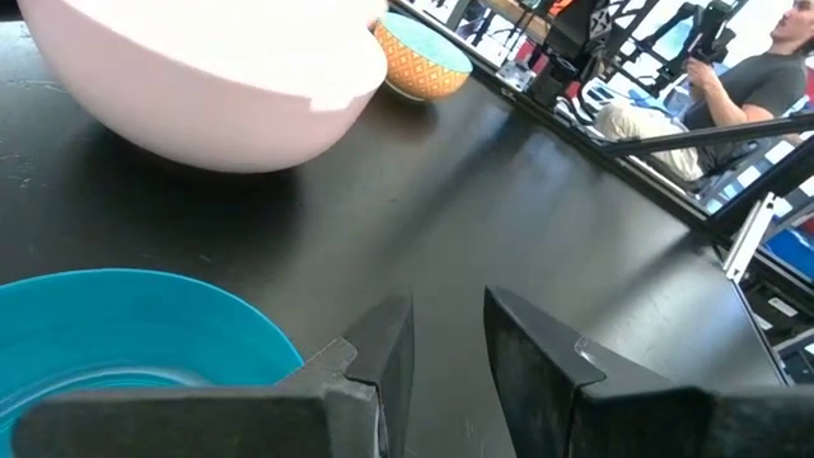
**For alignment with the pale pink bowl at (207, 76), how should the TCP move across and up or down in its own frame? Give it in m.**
0.098 left and 0.059 up

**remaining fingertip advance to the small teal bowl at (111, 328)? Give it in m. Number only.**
0.039

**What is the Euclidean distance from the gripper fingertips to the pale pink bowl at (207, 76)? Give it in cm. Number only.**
14.7

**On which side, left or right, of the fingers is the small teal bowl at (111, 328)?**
left

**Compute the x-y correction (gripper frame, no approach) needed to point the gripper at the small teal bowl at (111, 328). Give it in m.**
0.127 left and 0.033 down

